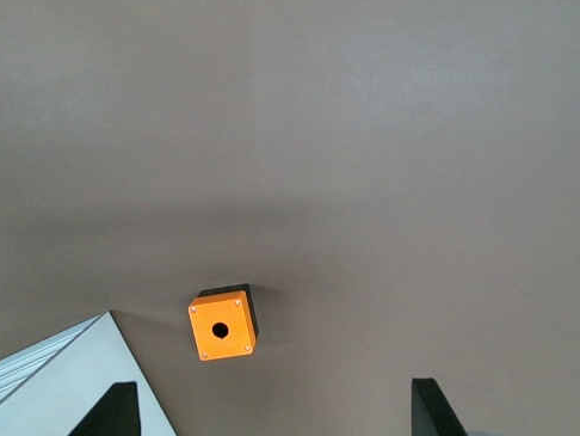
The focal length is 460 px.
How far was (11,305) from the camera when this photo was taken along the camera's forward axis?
690mm

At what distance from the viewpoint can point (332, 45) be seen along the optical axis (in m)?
0.585

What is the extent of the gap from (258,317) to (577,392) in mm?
469

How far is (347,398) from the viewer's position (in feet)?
2.211

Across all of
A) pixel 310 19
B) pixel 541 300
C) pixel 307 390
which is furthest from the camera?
pixel 307 390

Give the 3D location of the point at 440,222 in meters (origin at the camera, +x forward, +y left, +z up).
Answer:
(0.614, -0.203, -0.006)

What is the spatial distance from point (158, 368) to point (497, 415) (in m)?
0.502

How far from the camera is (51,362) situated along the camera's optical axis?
0.521m

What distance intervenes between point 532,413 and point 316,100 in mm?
543

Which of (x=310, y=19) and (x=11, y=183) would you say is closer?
(x=310, y=19)

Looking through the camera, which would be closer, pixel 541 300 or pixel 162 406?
pixel 541 300

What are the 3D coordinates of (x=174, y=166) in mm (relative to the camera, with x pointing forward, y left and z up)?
(631, 156, 70)

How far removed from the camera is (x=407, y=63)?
58.1 cm

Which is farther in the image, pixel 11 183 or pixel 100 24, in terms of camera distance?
pixel 11 183

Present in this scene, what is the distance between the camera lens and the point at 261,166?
0.621 m

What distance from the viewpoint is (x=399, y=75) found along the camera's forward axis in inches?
23.00

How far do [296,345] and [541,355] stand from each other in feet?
1.138

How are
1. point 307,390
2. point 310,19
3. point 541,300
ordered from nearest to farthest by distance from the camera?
1. point 310,19
2. point 541,300
3. point 307,390

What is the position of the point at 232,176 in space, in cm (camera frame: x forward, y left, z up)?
(62.7, 7.8, 5.6)

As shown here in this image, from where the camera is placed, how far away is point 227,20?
591 millimetres

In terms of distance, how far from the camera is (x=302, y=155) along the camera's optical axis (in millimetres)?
614

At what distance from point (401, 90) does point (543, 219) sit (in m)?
0.256

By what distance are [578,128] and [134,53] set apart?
58.3 centimetres
